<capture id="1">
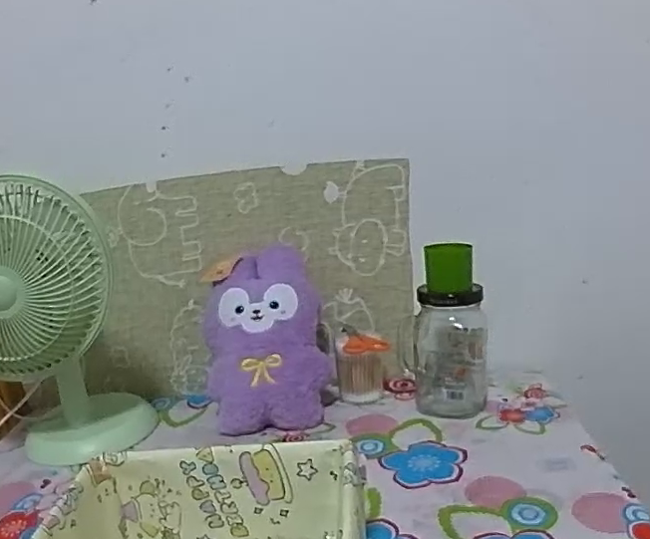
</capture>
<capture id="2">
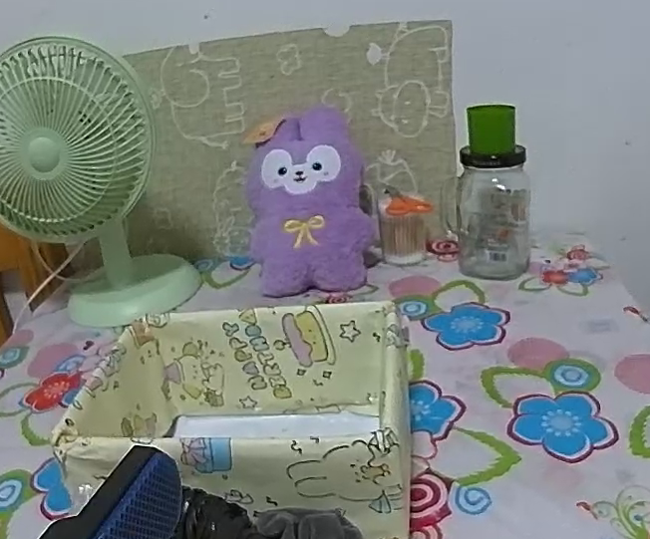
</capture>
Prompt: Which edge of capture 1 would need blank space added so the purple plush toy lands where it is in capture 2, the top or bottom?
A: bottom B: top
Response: A

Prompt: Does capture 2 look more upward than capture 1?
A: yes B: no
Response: B

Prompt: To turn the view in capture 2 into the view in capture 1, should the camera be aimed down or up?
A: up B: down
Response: A

